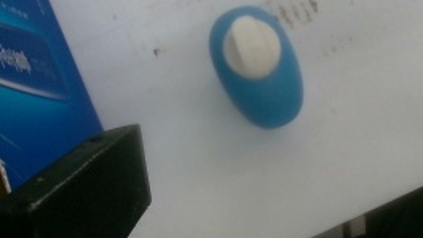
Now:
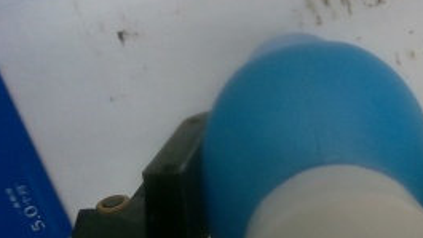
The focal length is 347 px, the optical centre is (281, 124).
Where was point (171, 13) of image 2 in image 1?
[185, 36]
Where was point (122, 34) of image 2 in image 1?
[156, 51]
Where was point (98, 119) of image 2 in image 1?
[141, 104]
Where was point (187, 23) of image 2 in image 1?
[195, 41]
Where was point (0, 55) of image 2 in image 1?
[83, 69]
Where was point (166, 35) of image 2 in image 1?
[183, 50]
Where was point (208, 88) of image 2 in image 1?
[209, 80]
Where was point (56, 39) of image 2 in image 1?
[117, 57]
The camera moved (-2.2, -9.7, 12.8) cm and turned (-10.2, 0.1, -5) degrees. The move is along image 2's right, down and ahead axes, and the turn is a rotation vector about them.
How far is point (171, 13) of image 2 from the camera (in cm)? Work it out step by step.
In image 1: (185, 36)
Lens distortion: small
Without the rotation = (185, 36) rotated by (10.2, -0.1, 5) degrees = (189, -43)
Shift in y = -43 - 13 = -56 px
Pixels from centre = -43 - 124 = -167 px
Depth = (focal length * move down - pixels from centre * move ahead) / shift = (347 * (-9.7) - (-167) * 12.8) / (-56) = (-3365.9 - (-2137.6)) / (-56) = -1228.3 / (-56) = 21.9 cm
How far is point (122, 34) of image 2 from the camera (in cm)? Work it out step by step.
In image 1: (156, 51)
Lens distortion: small
Without the rotation = (156, 51) rotated by (10.2, -0.1, 5) degrees = (158, -28)
Shift in y = -28 - 34 = -62 px
Pixels from centre = -28 - 124 = -152 px
Depth = (focal length * move down - pixels from centre * move ahead) / shift = (347 * (-9.7) - (-152) * 12.8) / (-62) = (-3365.9 - (-1945.6)) / (-62) = -1420.3 / (-62) = 22.9 cm
